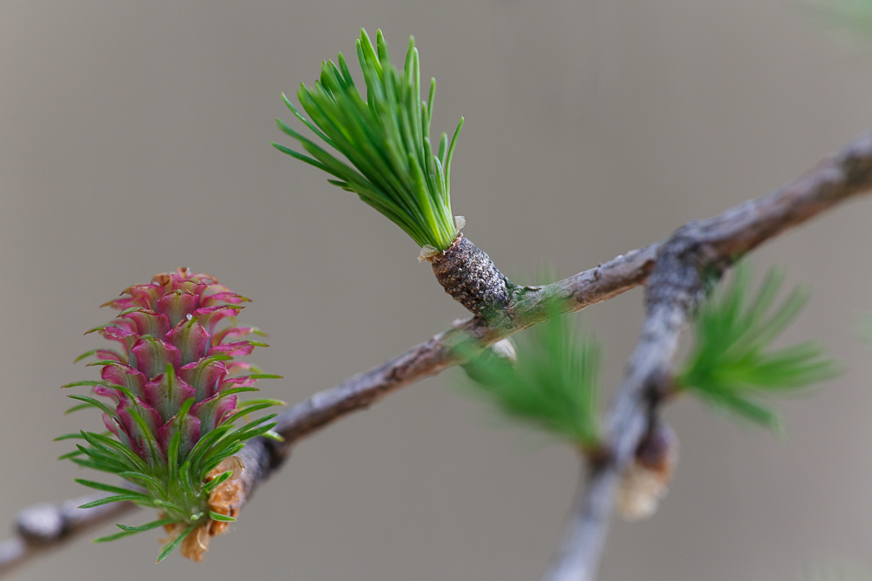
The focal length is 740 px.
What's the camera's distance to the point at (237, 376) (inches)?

2.2in

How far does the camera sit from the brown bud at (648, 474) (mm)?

51mm

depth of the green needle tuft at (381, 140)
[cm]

4.7cm

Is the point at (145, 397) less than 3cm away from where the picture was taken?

no

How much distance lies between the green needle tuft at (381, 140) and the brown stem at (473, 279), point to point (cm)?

1.2cm

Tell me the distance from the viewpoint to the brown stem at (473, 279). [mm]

53mm

